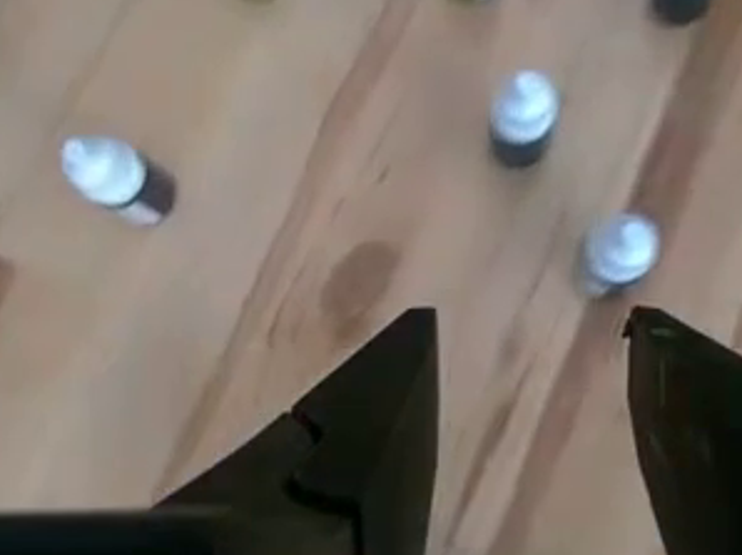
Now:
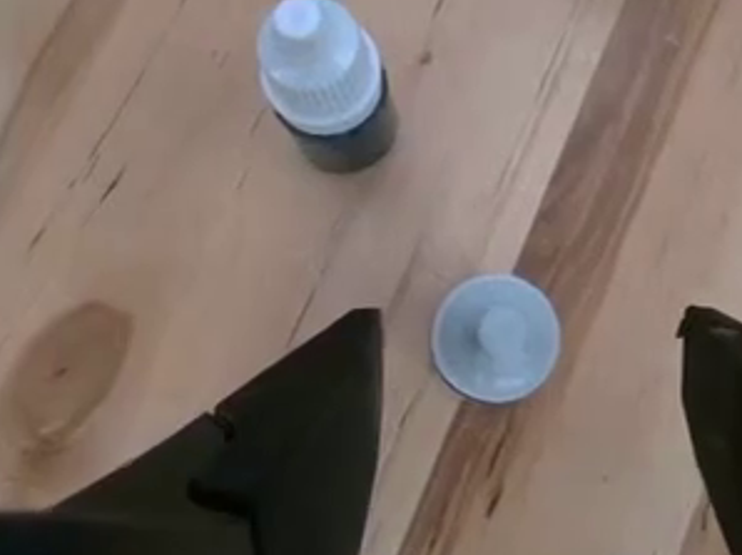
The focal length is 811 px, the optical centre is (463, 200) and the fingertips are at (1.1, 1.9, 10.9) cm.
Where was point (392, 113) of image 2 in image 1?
[550, 132]
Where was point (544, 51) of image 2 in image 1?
[636, 96]
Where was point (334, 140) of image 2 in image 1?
[522, 147]
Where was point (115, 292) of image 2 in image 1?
[388, 235]
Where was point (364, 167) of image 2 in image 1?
[532, 163]
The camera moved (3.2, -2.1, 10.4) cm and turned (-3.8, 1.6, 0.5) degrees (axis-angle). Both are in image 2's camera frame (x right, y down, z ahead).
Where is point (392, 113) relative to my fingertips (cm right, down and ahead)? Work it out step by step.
In image 1: (550, 132)
Lens distortion: small
With the camera's turn undone = (550, 132) rotated by (3.8, -1.6, -0.5) degrees = (527, 77)
Shift in x = 527 - 392 = 135 px
Pixels from centre = 527 - 463 = 64 px
Depth = (focal length × move right - pixels from centre × move ahead) / shift = (811 × 3.2 - 64 × 10.4) / 135 = (2595.2 - 665.6) / 135 = 1929.6 / 135 = 14.3 cm
Right of the camera = (x - centre x) × depth / focal length = (392 - 463) × 14.3 / 811 = -1.3 cm
Down from the camera = (y - centre y) × depth / focal length = (113 - 200) × 14.3 / 811 = -1.5 cm
From the fingertips = (right, down, depth) - fingertips = (-1.3, -1.5, 14.3) - (1.1, 1.9, 10.9) = (-2.4, -3.4, 3.4) cm
Would the fingertips close on that exact spot? no
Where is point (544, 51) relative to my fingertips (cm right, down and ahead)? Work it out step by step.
In image 1: (636, 96)
Lens distortion: small
With the camera's turn undone = (636, 96) rotated by (3.8, -1.6, -0.5) degrees = (613, 40)
Shift in x = 613 - 544 = 69 px
Pixels from centre = 613 - 463 = 150 px
Depth = (focal length × move right - pixels from centre × move ahead) / shift = (811 × 3.2 - 150 × 10.4) / 69 = (2595.2 - 1560) / 69 = 1035.2 / 69 = 15.0 cm
Right of the camera = (x - centre x) × depth / focal length = (544 - 463) × 15.0 / 811 = 1.5 cm
Down from the camera = (y - centre y) × depth / focal length = (51 - 200) × 15.0 / 811 = -2.8 cm
From the fingertips = (right, down, depth) - fingertips = (1.5, -2.8, 15.0) - (1.1, 1.9, 10.9) = (0.4, -4.7, 4.1) cm
Would the fingertips close on that exact spot? no
